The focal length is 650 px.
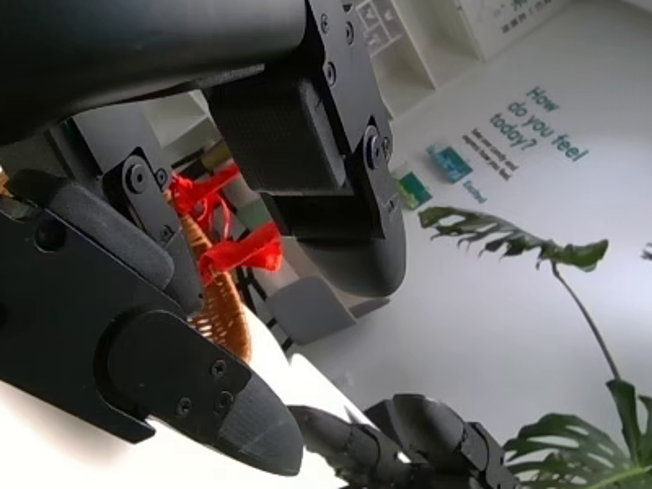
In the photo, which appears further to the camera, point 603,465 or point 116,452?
point 603,465

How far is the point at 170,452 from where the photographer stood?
42.5 centimetres

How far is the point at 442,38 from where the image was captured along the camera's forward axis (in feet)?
13.64

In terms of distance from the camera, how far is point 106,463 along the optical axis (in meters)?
0.36

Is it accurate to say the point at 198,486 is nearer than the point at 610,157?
Yes

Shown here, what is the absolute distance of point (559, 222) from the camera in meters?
3.09

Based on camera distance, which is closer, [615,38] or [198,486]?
[198,486]

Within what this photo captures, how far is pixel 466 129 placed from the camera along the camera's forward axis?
3790mm

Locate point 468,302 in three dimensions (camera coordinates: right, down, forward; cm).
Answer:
(67.3, 27.3, 310.5)

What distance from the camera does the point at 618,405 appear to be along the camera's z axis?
155.8 cm

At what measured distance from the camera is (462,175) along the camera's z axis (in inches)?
141.87

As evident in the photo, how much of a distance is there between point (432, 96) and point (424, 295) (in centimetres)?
149.1

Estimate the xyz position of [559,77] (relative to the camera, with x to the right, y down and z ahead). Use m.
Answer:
(1.312, -0.941, 3.639)

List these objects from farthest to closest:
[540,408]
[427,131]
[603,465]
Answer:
[427,131] > [540,408] > [603,465]

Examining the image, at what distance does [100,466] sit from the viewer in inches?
13.92

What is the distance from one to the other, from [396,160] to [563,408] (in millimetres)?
1863

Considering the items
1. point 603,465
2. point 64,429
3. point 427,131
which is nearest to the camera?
point 64,429

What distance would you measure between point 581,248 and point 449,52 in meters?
2.52

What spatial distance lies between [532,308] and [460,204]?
79.1cm

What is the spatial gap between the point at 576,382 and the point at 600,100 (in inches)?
61.95

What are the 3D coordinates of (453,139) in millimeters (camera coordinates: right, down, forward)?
(748, -619, 3802)

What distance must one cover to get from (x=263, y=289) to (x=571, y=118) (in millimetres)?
1845

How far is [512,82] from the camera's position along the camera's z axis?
3.82 meters
